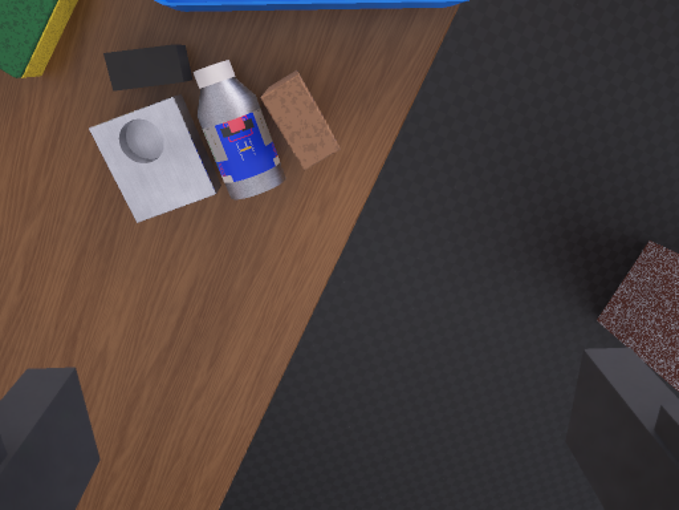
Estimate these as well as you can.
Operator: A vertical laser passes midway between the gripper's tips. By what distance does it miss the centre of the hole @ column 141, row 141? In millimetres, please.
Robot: 130 millimetres.
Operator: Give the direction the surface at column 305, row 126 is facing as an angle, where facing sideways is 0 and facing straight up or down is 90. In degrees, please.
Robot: 90°.
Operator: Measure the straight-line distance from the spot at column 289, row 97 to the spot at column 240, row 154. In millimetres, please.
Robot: 106 millimetres.
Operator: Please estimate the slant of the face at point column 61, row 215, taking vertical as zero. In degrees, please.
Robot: 90°.
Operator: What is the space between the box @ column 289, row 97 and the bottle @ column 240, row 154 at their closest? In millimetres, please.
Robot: 12 millimetres.
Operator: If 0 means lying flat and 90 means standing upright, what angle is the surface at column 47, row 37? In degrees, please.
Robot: 90°.
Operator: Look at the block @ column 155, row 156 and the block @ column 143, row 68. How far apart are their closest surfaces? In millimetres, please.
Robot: 10 millimetres.
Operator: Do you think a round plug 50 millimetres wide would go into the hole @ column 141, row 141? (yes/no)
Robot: No.
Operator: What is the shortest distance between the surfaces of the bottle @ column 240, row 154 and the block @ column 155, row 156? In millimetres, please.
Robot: 9 millimetres.
